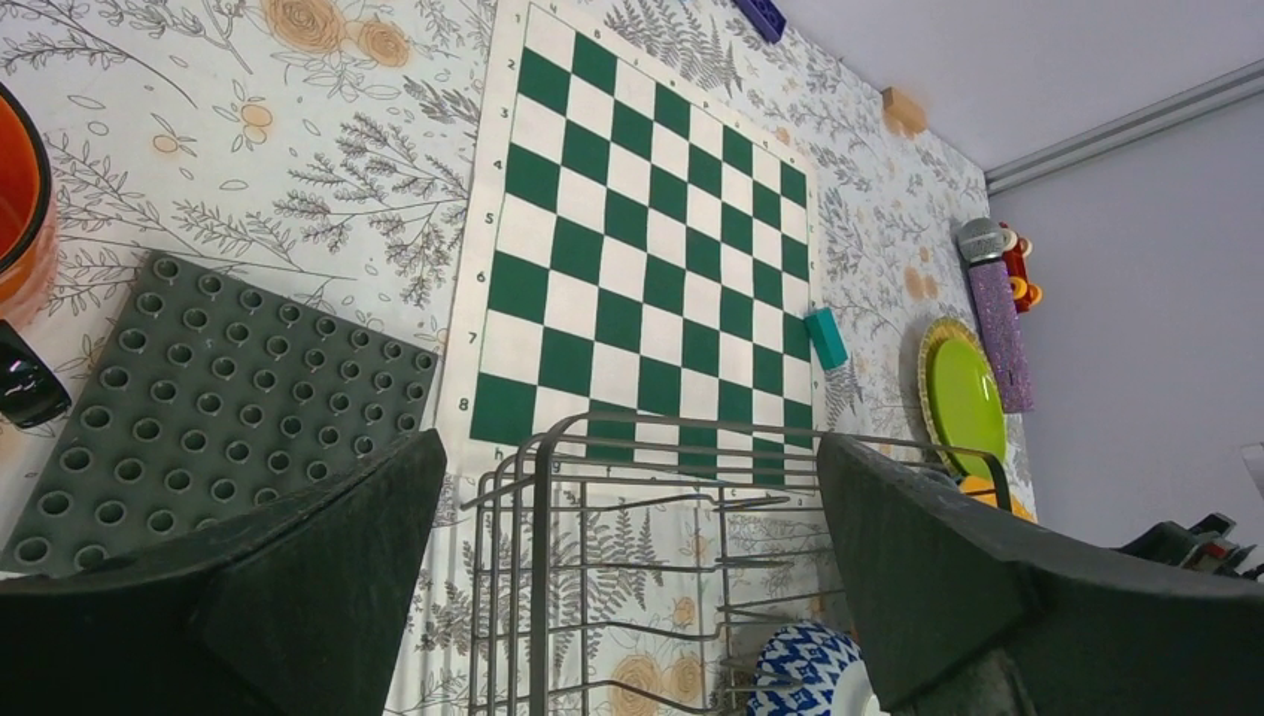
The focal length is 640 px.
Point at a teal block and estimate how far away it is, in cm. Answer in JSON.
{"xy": [823, 328], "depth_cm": 54.4}
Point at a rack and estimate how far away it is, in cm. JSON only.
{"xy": [577, 476], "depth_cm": 37.0}
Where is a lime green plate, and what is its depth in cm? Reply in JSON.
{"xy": [968, 410], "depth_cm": 67.8}
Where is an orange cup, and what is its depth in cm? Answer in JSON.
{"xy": [20, 254], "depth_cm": 17.6}
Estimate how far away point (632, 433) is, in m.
0.408
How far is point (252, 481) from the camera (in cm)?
26.5
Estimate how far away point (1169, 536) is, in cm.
30.2
